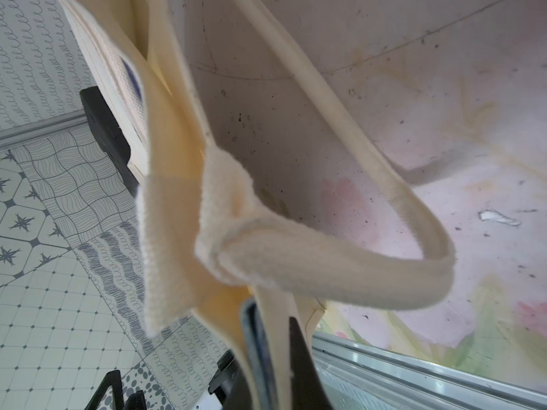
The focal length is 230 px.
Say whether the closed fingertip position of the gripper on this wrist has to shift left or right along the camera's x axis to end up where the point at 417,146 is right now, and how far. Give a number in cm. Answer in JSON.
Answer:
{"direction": "right", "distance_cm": 9.3}

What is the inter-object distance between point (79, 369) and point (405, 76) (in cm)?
86.7

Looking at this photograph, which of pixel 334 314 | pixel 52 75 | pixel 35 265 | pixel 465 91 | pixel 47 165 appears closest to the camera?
pixel 465 91

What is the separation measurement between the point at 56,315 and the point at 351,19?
846 millimetres

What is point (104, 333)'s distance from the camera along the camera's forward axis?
631 mm

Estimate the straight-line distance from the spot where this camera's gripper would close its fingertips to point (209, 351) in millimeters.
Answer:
792

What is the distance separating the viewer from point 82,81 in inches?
24.49

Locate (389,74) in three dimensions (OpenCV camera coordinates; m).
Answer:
(0.071, -0.075, 0.140)

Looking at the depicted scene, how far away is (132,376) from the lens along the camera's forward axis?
2.098ft

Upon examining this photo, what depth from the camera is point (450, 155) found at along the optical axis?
13.8cm

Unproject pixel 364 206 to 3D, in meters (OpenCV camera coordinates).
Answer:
(0.078, 0.001, 0.199)

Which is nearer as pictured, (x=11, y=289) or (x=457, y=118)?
(x=457, y=118)

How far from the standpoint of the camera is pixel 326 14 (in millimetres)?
149

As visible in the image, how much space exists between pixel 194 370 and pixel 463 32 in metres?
0.888

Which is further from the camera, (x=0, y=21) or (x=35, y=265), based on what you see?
(x=35, y=265)

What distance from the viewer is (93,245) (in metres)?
0.667

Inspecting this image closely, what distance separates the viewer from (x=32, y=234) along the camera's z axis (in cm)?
60.9

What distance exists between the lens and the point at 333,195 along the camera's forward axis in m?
0.218

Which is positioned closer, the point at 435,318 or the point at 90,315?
the point at 435,318

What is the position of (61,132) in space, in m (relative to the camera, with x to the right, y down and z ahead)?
(-0.650, -0.209, 0.694)

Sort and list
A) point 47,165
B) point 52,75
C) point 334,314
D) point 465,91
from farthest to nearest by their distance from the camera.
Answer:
point 47,165
point 52,75
point 334,314
point 465,91

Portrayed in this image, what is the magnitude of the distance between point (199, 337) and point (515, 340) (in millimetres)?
775

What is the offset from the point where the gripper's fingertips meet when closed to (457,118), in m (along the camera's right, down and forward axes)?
(0.103, -0.094, 0.032)

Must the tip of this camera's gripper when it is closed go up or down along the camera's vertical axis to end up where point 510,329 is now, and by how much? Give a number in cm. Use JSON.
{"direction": "down", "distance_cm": 3.2}

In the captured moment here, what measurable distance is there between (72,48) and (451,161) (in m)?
0.772

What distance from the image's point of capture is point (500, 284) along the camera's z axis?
6.02 inches

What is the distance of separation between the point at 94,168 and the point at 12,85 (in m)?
0.249
